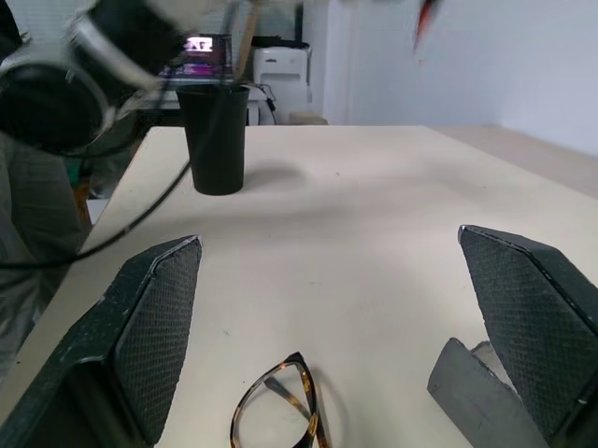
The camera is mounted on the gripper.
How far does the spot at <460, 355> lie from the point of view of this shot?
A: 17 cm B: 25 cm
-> A: 17 cm
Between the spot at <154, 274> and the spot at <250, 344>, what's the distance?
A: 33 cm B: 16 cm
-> B: 16 cm
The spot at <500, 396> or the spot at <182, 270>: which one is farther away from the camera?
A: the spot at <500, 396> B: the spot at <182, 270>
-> A: the spot at <500, 396>
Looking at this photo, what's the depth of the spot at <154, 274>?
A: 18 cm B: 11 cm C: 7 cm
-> C: 7 cm
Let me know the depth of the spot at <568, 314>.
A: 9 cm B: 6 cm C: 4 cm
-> B: 6 cm
